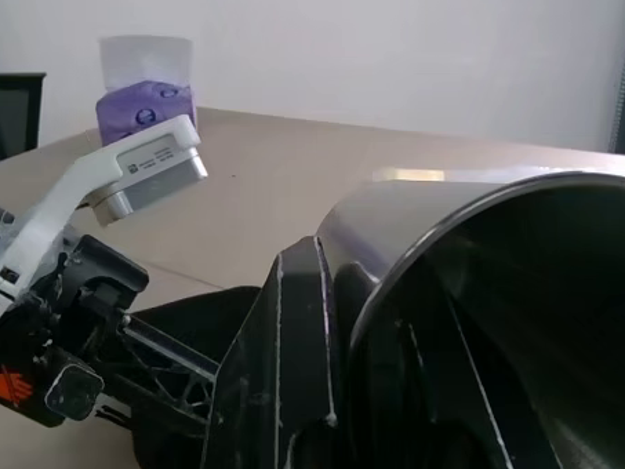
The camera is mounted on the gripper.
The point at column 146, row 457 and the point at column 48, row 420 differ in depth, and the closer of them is the point at column 48, row 420.
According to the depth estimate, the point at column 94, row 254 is 7.5 inches from the camera.
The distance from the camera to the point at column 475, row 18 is 32.0 inches.
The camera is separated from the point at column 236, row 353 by 2.6 inches.
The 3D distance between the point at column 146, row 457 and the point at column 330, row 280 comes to 7.4 inches.
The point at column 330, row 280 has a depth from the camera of 3.0 inches.
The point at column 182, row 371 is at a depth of 7.9 inches.
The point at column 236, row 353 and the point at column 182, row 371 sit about 5.7 inches from each other.
